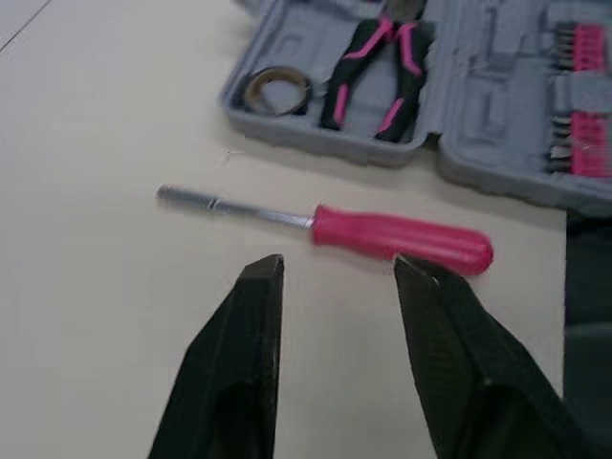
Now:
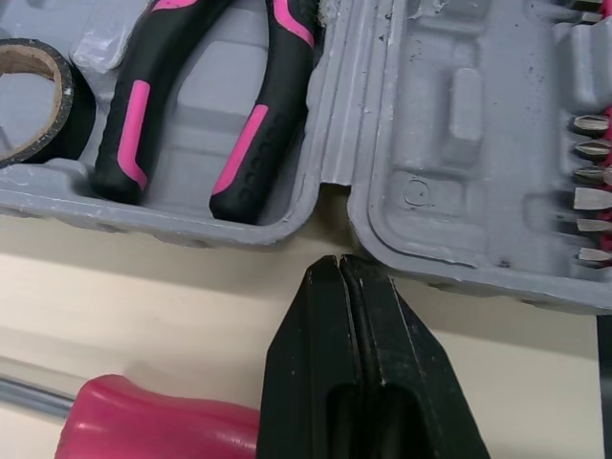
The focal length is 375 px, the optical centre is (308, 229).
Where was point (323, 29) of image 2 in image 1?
[426, 71]
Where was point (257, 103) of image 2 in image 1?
[397, 98]
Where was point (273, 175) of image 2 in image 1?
[402, 129]
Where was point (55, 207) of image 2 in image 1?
[308, 130]
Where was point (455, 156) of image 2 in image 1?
[491, 131]
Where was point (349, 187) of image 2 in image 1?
[440, 134]
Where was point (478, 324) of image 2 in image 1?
[500, 208]
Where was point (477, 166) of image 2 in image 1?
[502, 138]
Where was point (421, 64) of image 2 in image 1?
[475, 90]
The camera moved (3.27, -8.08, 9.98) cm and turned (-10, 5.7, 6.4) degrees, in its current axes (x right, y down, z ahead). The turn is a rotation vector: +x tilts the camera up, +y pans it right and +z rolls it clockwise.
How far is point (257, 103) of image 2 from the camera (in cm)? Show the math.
Same point in image 1: (397, 98)
Lens distortion: small
With the camera's turn undone = (397, 98) rotated by (10, -5.7, -6.4) degrees = (344, 14)
Disparity in y = 14 − 103 = -89 px
Pixels from centre = 14 − 229 = -215 px
Depth = (focal length × move down − pixels from centre × move ahead) / disparity = (375 × (-8.08) − (-215) × 9.98) / (-89) = (-3030 − (-2145.7)) / (-89) = -884.3 / (-89) = 9.9 cm
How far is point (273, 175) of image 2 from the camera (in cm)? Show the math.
Same point in image 1: (402, 129)
Lens distortion: small
With the camera's turn undone = (402, 129) rotated by (10, -5.7, -6.4) degrees = (352, 49)
Disparity in y = 49 − 175 = -126 px
Pixels from centre = 49 − 229 = -180 px
Depth = (focal length × move down − pixels from centre × move ahead) / disparity = (375 × (-8.08) − (-180) × 9.98) / (-126) = (-3030 − (-1796.4)) / (-126) = -1233.6 / (-126) = 9.8 cm
